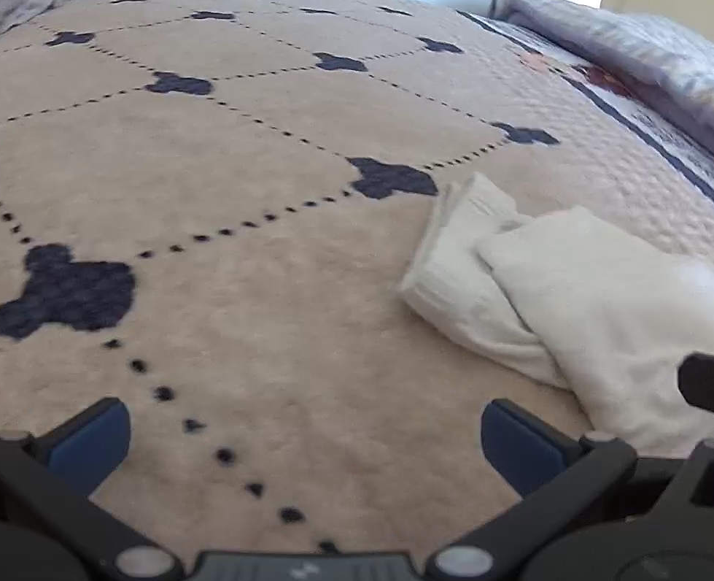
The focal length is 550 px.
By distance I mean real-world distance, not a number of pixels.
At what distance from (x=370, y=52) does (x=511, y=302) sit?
19.72 inches

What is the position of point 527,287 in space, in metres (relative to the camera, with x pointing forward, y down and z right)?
(0.223, -0.001, 0.072)

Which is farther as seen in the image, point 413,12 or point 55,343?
point 413,12

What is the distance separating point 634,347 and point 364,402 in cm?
11.6

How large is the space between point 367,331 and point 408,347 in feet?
0.06

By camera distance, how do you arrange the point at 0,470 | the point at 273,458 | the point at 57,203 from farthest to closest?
the point at 57,203 → the point at 273,458 → the point at 0,470

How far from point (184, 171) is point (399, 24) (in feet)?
2.07

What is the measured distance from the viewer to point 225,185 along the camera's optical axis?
295mm

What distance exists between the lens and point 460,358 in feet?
0.71

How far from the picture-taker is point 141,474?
5.71 inches

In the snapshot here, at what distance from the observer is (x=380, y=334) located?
0.22m

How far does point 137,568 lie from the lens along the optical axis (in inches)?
2.22

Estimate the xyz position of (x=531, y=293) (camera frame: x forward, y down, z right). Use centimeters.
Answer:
(22.1, 0.2, 7.3)

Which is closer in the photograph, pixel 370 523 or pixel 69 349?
pixel 370 523

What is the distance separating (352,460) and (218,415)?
0.04 metres

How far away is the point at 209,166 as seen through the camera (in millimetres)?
313

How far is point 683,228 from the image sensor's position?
1.223 ft

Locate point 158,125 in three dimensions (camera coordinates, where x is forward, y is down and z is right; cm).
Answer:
(35.1, -11.5, -13.7)

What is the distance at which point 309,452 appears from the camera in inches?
6.53

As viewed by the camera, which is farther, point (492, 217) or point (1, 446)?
point (492, 217)

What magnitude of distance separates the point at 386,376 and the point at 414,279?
0.04 m

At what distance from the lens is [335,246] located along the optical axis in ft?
0.86

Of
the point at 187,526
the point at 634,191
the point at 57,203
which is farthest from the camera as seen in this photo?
the point at 634,191
